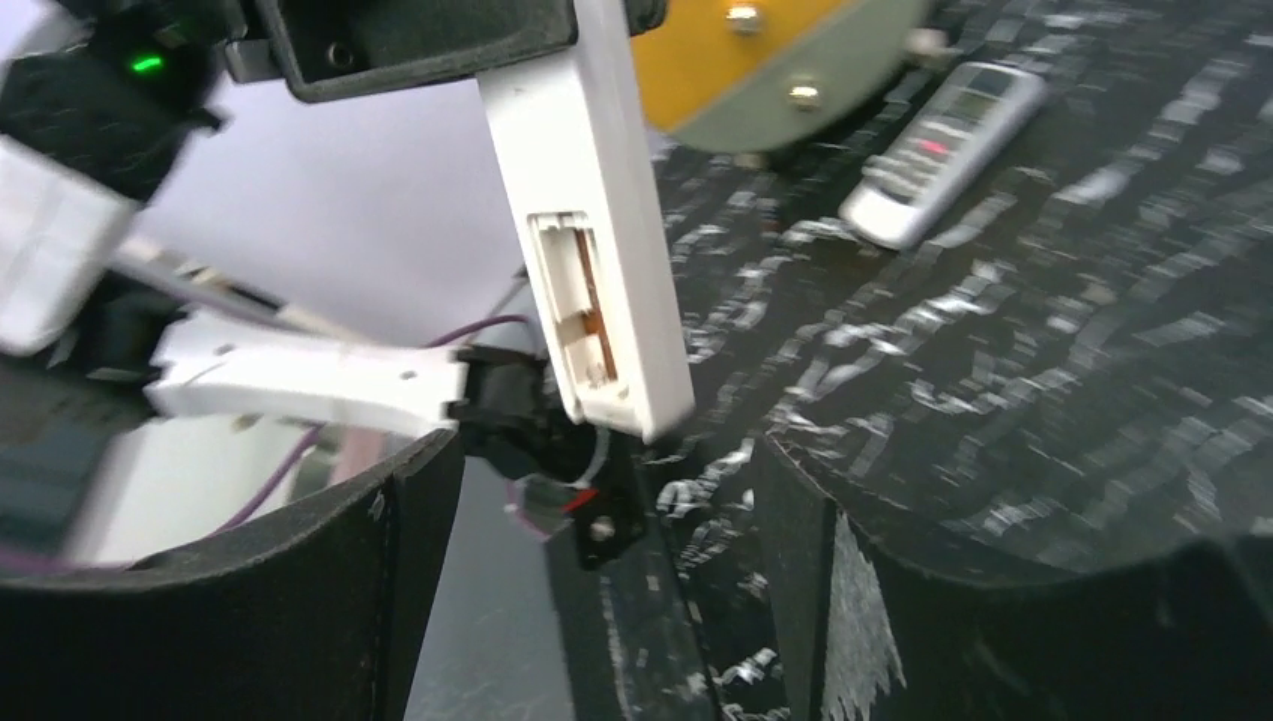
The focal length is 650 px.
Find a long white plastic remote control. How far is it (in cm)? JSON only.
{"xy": [601, 226], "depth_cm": 15.1}
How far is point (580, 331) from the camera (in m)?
0.175
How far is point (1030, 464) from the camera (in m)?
0.329
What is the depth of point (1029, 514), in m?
0.321
